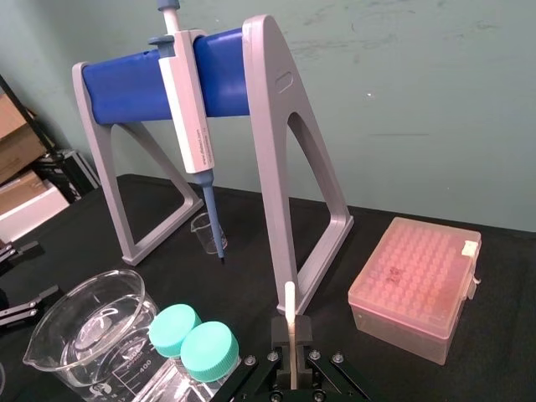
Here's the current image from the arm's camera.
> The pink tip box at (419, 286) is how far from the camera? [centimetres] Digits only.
28.0
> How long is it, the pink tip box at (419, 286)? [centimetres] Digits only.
12.4
